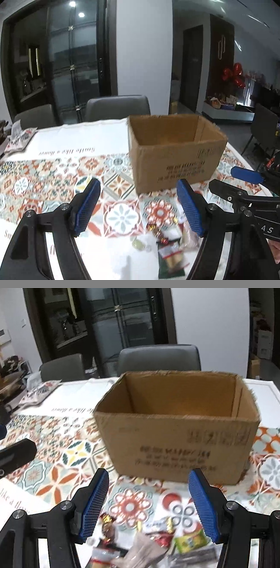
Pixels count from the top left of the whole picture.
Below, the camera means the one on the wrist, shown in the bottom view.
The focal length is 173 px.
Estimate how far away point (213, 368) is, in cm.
134.5
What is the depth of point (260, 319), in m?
2.443
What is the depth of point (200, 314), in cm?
108.2
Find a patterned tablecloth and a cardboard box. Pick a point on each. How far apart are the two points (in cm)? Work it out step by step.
Patterned tablecloth: at (56, 479), depth ~ 34.7 cm
Cardboard box: at (177, 428), depth ~ 21.5 cm
Difference in the image plane ~ 27.7 cm
Depth difference = 34.7 - 21.5 = 13.2 cm
Total distance = sqrt(difference in the image plane**2 + depth difference**2) = sqrt(27.7**2 + 13.2**2) = 30.7 cm
